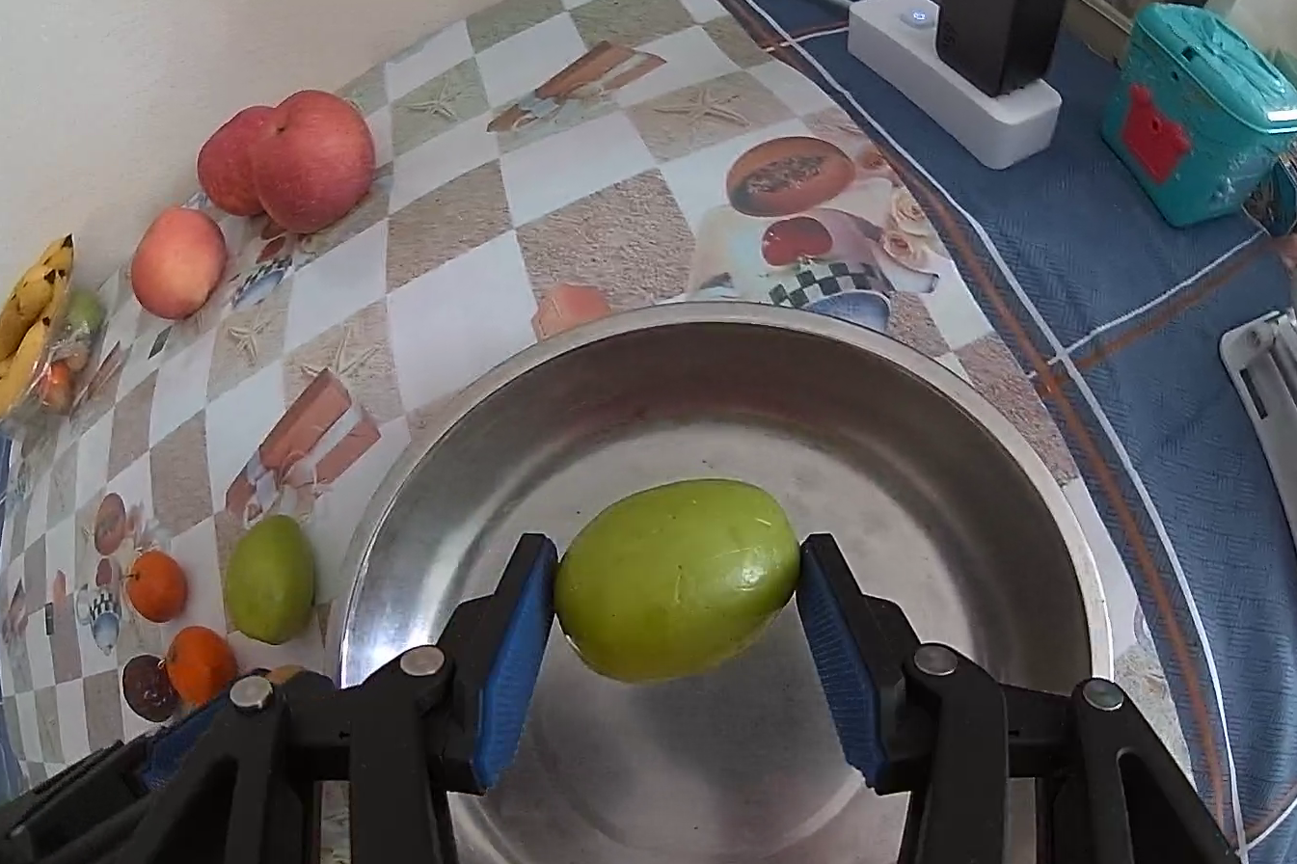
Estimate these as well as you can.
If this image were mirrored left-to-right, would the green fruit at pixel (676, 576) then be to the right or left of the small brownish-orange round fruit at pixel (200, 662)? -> left
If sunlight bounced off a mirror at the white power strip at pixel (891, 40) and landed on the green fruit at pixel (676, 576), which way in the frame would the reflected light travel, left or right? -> left
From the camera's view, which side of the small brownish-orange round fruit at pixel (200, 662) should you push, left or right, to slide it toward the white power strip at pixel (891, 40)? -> left
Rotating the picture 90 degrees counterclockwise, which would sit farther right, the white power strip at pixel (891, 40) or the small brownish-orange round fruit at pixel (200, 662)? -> the small brownish-orange round fruit
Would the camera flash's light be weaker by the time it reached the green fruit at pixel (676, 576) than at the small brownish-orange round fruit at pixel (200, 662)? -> no
